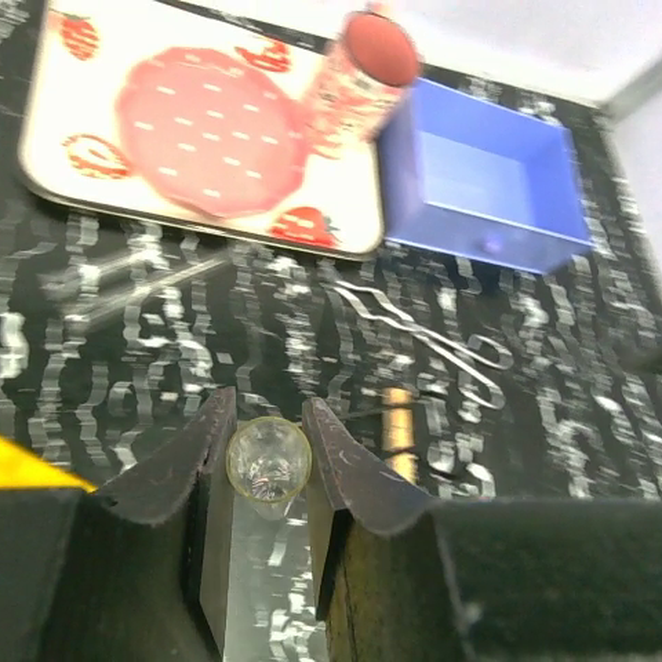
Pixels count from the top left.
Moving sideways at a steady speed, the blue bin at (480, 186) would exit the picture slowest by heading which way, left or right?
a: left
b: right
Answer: a
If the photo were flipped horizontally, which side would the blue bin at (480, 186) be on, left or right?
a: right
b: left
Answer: b
